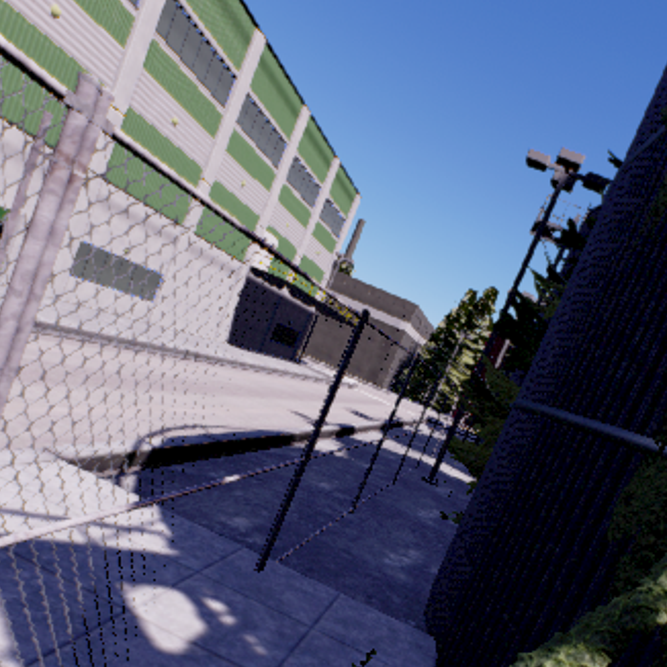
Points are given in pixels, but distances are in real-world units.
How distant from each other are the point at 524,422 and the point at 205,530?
3.89m

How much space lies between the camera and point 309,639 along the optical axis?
5649 mm

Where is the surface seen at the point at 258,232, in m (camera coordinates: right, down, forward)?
(-4.40, -5.70, 42.81)

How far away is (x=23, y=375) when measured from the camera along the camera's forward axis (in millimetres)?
12996

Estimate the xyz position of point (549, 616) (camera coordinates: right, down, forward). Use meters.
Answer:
(1.72, 2.26, 4.76)

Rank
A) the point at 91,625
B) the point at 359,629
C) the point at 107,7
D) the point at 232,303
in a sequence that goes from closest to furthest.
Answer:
the point at 91,625
the point at 359,629
the point at 107,7
the point at 232,303

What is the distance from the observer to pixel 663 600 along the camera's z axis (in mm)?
3035

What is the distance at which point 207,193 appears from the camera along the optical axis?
35723 mm

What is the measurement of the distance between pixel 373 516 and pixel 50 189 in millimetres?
10746

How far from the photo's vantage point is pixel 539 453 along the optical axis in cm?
621

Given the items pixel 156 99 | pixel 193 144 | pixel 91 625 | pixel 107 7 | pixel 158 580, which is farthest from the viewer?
pixel 193 144

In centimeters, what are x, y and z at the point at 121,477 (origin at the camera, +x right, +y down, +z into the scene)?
(-308, 219, 967)

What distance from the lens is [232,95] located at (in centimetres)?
3510

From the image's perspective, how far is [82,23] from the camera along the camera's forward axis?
25149 mm

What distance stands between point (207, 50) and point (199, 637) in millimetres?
31234

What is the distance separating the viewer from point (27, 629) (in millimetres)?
4318

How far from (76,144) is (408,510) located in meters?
12.8

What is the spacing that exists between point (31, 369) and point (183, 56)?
2090 cm

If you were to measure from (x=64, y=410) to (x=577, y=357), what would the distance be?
8807mm

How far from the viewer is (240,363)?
3302 cm

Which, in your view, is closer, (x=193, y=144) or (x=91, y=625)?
(x=91, y=625)

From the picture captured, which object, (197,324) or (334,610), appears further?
(197,324)
